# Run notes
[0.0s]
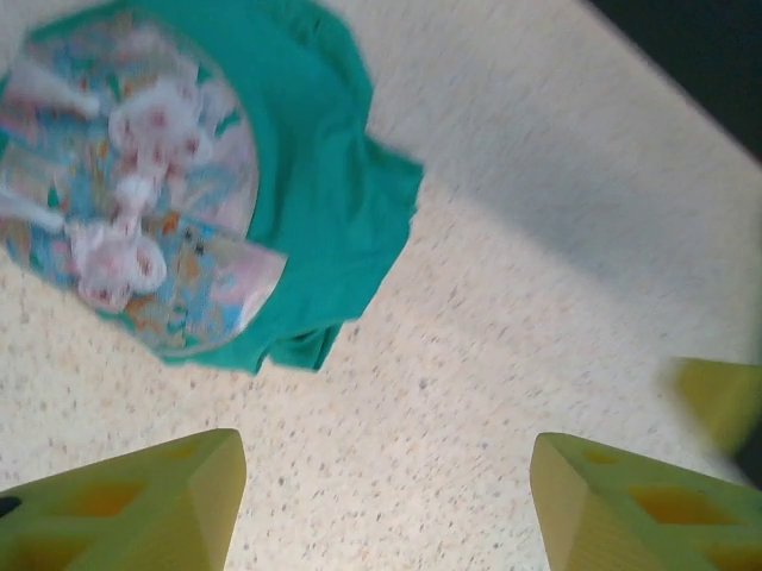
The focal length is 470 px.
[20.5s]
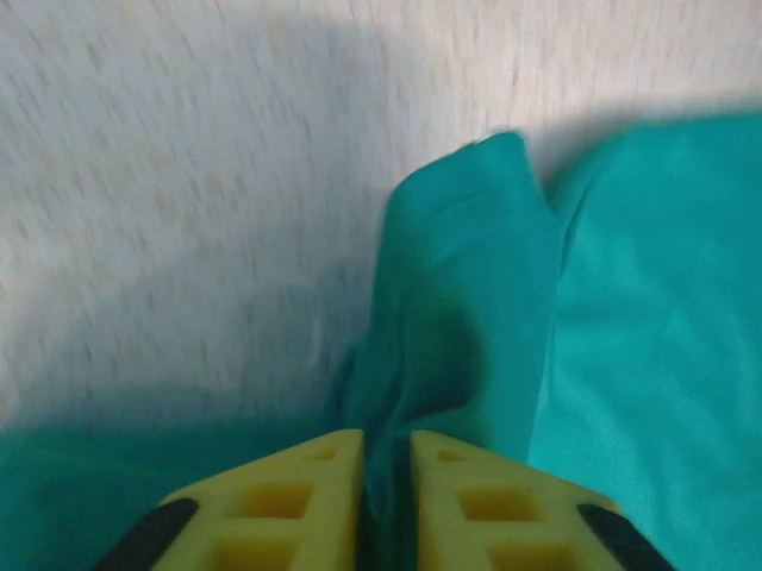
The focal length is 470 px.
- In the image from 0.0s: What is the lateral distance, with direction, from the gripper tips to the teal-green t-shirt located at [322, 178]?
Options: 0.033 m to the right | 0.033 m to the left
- 0.033 m to the left
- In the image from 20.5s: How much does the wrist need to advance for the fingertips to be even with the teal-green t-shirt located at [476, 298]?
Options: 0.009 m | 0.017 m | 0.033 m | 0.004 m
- 0.033 m
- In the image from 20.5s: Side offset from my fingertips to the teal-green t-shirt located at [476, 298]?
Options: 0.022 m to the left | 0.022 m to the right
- 0.022 m to the right
